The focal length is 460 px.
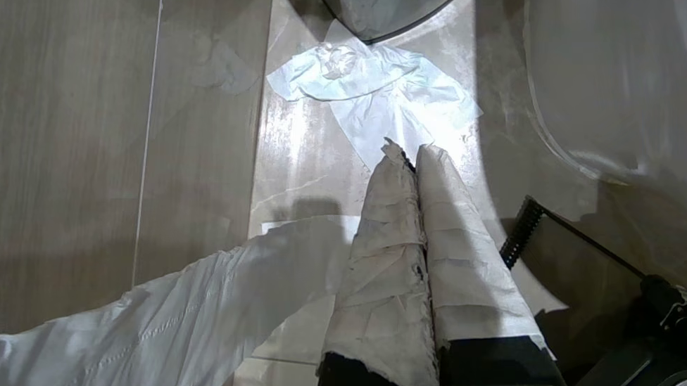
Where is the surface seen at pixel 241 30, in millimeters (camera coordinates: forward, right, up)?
(505, -111, 178)

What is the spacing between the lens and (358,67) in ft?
1.976

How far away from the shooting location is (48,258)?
0.798ft

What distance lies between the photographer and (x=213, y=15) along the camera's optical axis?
426 mm

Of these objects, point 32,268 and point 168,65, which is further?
point 168,65

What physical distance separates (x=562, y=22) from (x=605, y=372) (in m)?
0.382

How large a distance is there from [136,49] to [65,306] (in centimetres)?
16.4

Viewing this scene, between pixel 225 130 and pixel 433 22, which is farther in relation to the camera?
pixel 433 22

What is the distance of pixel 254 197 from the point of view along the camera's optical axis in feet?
2.048

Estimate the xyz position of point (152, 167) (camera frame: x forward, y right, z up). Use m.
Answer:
(0.341, -0.139, 0.018)

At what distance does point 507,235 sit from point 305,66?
0.355 meters

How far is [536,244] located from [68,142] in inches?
21.80

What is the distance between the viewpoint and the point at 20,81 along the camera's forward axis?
0.702ft

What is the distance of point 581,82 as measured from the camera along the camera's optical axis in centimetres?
49.3

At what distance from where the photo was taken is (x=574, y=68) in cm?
50.2

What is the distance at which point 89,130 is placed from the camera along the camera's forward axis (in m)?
0.265

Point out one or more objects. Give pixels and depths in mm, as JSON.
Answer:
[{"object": "crumpled tissue", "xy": [376, 80], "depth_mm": 603}]

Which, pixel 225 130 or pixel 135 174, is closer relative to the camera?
pixel 135 174
